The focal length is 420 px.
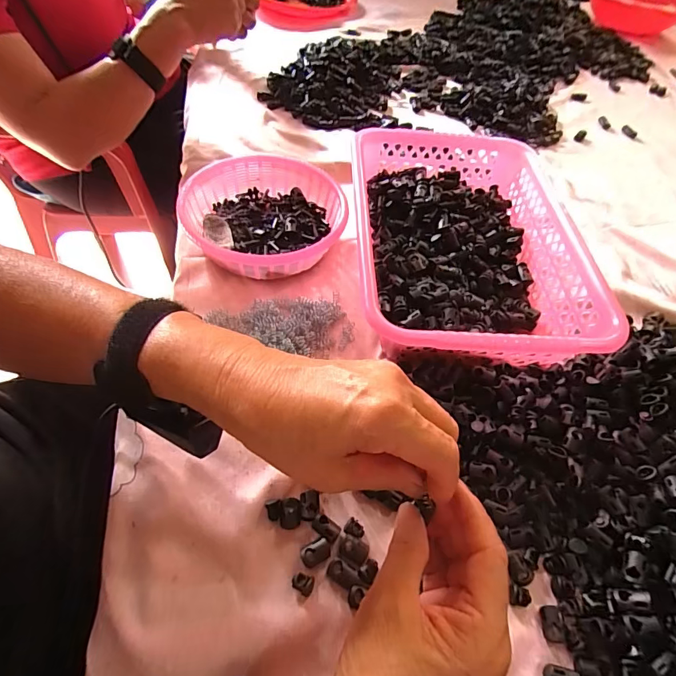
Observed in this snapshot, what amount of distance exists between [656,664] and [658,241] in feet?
1.565

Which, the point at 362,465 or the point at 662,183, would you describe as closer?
the point at 362,465

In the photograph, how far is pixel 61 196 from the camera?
2.234ft

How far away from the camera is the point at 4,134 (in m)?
0.547

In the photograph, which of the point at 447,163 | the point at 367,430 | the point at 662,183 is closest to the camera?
the point at 367,430

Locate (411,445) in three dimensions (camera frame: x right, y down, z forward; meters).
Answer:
(0.035, 0.052, 0.200)

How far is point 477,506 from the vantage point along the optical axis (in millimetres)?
233

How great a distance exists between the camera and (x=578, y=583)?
284 mm

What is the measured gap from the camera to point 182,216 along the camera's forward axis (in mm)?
409

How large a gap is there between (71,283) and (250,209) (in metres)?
0.256

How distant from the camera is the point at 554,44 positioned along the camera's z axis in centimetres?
82.5

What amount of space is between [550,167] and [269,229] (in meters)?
0.442

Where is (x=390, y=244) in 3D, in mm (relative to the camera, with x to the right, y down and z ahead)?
(54, -96, 429)

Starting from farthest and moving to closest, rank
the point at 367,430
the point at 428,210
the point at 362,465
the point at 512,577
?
1. the point at 428,210
2. the point at 512,577
3. the point at 362,465
4. the point at 367,430

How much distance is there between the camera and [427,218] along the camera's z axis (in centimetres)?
45.0

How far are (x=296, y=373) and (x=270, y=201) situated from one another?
1.106 ft

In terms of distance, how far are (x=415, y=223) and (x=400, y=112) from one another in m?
0.333

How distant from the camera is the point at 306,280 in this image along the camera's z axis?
0.441 m

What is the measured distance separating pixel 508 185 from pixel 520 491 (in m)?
0.364

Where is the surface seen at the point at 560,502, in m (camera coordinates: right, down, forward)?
(0.166, 0.122, 0.309)

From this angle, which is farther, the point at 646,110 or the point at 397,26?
the point at 397,26

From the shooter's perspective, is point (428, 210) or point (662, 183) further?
point (662, 183)

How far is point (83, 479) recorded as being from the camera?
34.6cm
